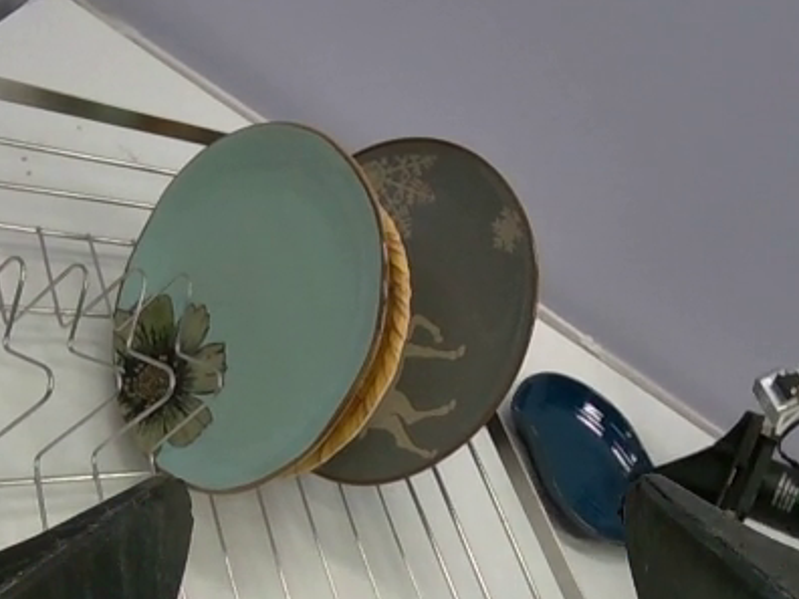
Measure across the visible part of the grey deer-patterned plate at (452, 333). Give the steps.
True span ≈ 19.2 cm
Edges: (415, 472), (457, 146)
Span in the image = √((457 − 415)² + (472 − 146)²) = 329 px
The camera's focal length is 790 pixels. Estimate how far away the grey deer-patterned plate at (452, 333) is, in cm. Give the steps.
Distance = focal length × true span / span in the image = 790 × 19.2 / 329 = 46.1 cm
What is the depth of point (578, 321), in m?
0.86
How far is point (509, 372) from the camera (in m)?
0.42
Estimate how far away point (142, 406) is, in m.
0.45
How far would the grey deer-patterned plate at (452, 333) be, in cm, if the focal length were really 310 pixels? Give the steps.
Distance = focal length × true span / span in the image = 310 × 19.2 / 329 = 18.1 cm
